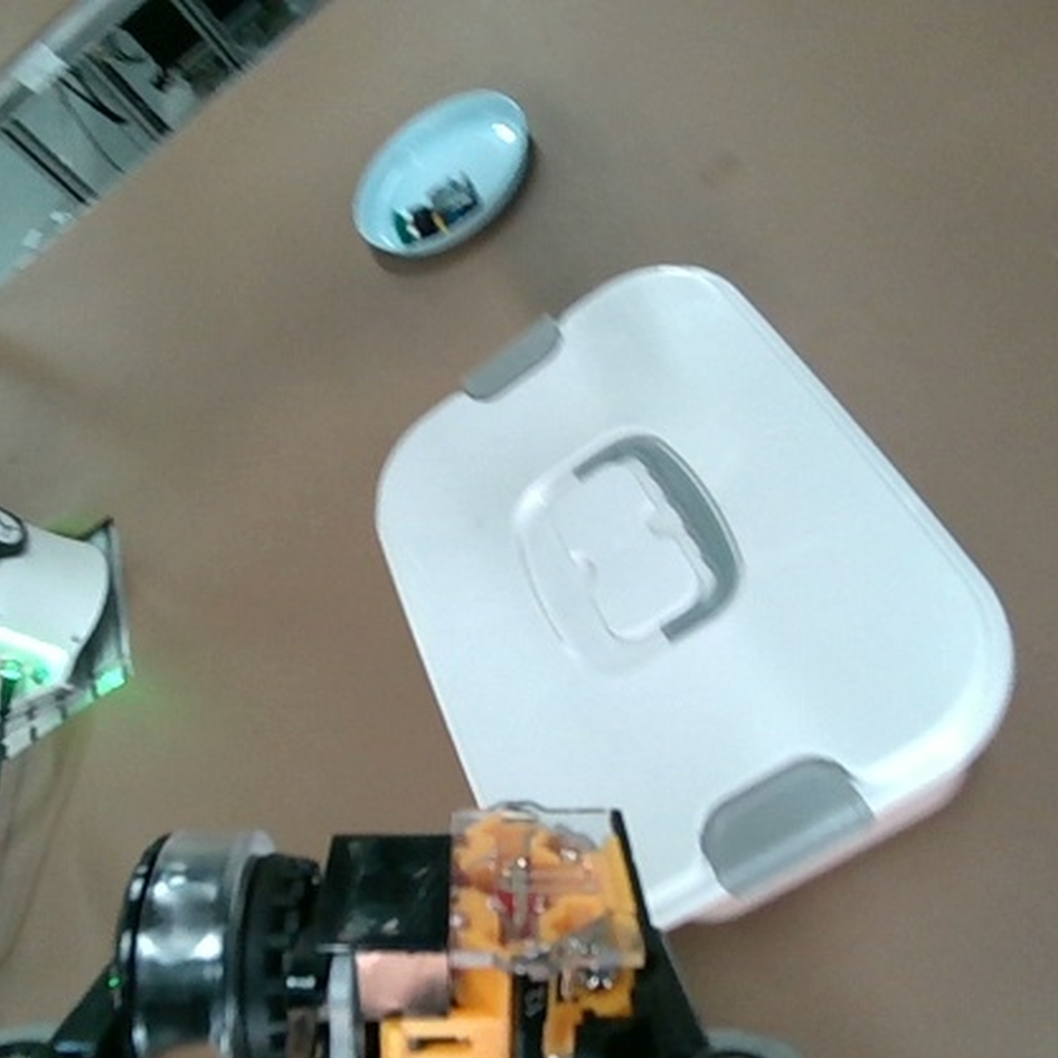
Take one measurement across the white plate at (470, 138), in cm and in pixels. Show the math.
Physical size ≈ 18.1 cm
Opposite edges: (374, 247), (515, 105)
Size in pixels = √((515 - 374)² + (247 - 105)²) = 200 px
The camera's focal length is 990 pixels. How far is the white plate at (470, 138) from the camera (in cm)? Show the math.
Distance from the camera = focal length × physical size / size in pixels = 990 × 18.1 / 200 = 89.6 cm
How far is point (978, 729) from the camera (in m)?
0.37
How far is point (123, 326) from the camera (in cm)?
112.7
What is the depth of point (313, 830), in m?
0.70
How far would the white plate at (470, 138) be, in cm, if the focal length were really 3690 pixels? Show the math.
Distance from the camera = focal length × physical size / size in pixels = 3690 × 18.1 / 200 = 333.9 cm
